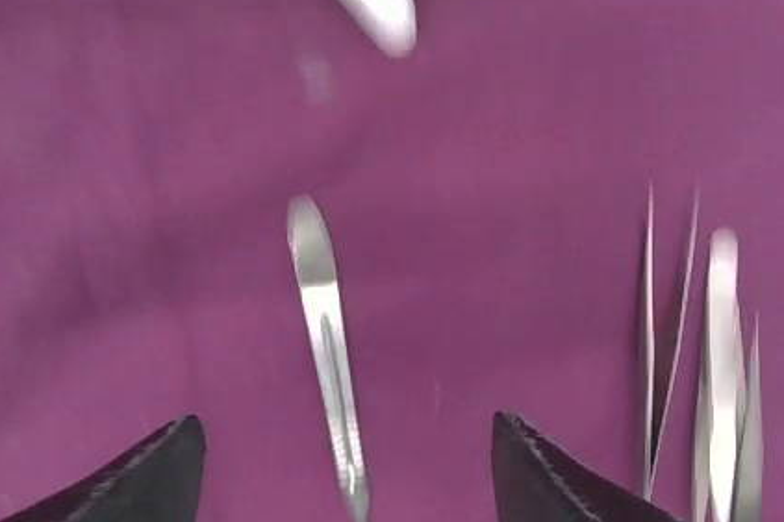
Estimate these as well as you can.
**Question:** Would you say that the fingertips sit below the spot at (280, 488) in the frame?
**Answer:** No.

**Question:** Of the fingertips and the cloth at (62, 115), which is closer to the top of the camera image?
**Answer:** The cloth at (62, 115).

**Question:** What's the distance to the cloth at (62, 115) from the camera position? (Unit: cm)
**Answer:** 19.4 centimeters.

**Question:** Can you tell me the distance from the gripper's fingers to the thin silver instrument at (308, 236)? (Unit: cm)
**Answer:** 8.4 centimeters.

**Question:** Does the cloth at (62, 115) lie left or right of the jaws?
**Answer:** Left.

